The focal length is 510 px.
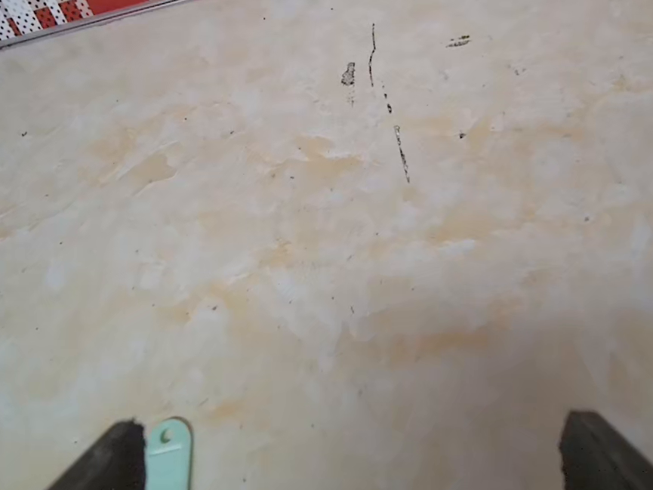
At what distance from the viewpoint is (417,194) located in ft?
0.870

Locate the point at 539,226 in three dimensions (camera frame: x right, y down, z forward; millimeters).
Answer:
(101, -9, 235)

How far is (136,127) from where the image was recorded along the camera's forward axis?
0.369m

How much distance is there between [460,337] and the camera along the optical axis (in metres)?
0.221

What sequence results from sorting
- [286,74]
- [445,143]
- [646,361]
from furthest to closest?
[286,74], [445,143], [646,361]

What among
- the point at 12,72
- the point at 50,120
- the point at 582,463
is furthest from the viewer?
the point at 12,72

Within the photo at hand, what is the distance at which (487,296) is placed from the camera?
22.6 cm

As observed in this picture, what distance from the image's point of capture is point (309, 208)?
0.282 meters

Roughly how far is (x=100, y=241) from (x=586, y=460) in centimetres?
29.1

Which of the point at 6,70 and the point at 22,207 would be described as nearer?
the point at 22,207

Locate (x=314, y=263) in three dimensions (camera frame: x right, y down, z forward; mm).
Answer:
(-5, 7, 262)

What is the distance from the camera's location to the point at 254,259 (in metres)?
0.275

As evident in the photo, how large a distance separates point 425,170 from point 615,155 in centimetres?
9.4

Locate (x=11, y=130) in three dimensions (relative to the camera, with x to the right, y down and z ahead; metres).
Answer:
(-0.252, -0.089, 0.415)

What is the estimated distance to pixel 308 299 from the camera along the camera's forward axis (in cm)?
25.3

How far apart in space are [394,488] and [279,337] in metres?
0.079

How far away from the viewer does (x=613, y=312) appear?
0.207 m

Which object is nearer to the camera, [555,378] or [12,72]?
[555,378]

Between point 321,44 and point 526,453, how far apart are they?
0.907ft

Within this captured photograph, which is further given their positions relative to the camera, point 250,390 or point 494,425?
point 250,390

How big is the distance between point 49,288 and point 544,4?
1.143 feet

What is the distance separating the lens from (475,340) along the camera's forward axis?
0.718 ft
